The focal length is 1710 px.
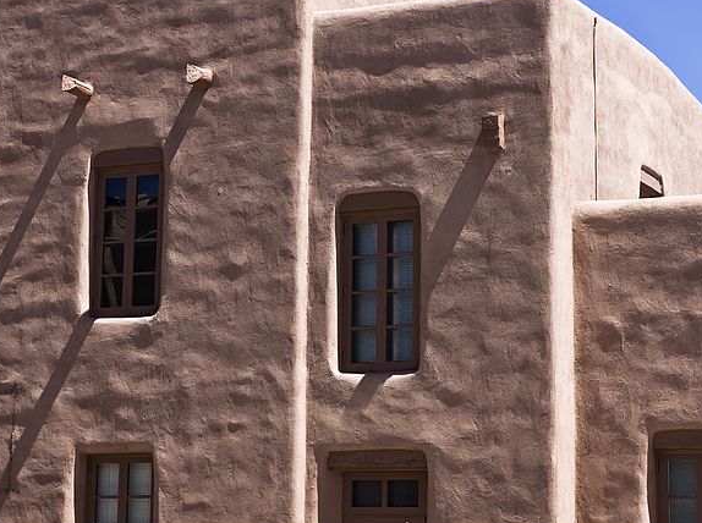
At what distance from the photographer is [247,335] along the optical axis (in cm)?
1577

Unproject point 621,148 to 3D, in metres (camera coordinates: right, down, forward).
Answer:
(2.71, -1.13, 17.16)

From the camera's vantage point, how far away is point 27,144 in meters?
17.1

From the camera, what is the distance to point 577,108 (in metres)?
15.8

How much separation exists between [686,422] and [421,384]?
2323 mm

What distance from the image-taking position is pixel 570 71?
15544mm

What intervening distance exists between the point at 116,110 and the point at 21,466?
140 inches

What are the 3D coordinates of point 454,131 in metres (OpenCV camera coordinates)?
(0.93, -1.17, 15.40)

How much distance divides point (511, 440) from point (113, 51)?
219 inches

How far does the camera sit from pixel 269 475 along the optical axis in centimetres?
1549

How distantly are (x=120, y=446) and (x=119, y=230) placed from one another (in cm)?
211

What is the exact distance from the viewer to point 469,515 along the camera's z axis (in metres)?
14.9

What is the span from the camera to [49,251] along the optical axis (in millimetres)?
16743

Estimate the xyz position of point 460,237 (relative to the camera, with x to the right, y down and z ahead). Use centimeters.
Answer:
(97, -21, 1526)

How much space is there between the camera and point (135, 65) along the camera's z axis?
16681 millimetres

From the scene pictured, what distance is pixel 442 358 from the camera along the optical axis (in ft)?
49.7

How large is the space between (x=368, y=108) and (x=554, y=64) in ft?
5.81

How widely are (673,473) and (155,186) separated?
5570 mm
